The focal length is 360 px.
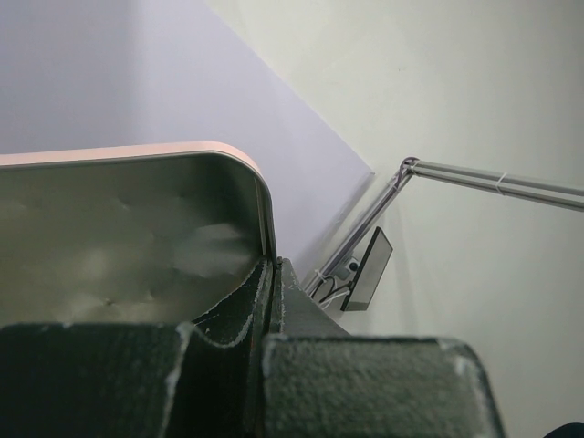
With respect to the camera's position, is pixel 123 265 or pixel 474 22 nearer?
pixel 123 265

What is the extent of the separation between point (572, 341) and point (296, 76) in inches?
66.32

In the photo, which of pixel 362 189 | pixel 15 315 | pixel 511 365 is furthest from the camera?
pixel 511 365

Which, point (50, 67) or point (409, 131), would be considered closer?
point (50, 67)

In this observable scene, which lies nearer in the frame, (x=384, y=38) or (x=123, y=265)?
(x=123, y=265)

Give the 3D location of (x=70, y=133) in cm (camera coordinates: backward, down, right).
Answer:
(-73.5, -18.2, -45.8)

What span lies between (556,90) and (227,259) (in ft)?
5.03

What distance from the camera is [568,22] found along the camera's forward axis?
1.21 metres

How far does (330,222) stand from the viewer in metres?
1.02

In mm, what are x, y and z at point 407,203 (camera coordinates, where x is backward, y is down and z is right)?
(-1122, -57, 367)

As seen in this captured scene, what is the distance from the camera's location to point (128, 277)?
0.528 feet

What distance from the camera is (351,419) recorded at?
2.9cm

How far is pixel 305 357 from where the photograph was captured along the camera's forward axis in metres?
0.03

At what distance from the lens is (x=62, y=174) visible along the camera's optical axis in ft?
0.44

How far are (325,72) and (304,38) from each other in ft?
0.32

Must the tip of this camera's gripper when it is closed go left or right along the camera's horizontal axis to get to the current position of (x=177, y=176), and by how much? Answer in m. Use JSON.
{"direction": "left", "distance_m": 0.039}

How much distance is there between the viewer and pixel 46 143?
726mm

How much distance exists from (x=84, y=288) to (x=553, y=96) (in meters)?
1.57

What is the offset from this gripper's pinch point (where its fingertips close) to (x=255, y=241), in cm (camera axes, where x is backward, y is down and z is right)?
(-0.8, -0.9, -1.0)

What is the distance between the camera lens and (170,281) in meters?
0.16

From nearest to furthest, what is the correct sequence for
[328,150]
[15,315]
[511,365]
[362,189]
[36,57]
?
[15,315], [36,57], [328,150], [362,189], [511,365]

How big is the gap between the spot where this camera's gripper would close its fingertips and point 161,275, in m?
0.06

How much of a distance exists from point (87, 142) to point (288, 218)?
1.648ft

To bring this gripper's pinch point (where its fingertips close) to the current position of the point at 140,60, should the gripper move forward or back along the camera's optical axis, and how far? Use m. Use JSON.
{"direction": "forward", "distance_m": 0.593}

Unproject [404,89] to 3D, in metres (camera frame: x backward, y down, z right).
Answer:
(-1.037, -0.383, 0.333)

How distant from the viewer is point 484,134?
1.18 m

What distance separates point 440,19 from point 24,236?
1.20m
